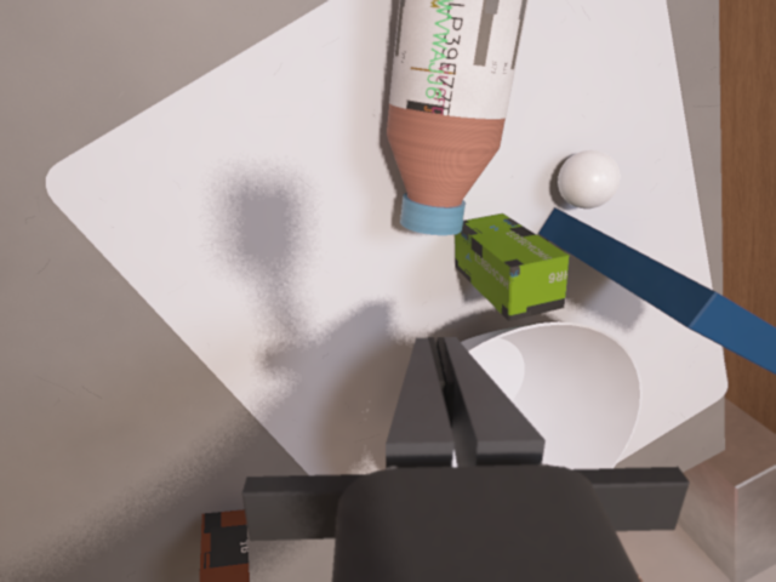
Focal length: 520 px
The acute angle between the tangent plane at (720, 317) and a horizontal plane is 0 deg.
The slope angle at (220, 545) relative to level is 90 deg.
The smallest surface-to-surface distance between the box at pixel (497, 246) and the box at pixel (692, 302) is 2.3 cm.
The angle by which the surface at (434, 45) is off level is 42 deg.
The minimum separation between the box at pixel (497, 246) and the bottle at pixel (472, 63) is 1.1 cm.
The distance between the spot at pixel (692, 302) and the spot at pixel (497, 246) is 8.5 cm.
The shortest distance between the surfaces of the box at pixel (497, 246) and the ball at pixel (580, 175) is 3.0 cm.
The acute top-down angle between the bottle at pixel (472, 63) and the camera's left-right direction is 84 deg.
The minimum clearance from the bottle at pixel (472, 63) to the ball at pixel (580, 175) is 5.3 cm.
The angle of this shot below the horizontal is 59 deg.
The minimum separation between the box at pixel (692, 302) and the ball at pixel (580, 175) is 0.5 cm.
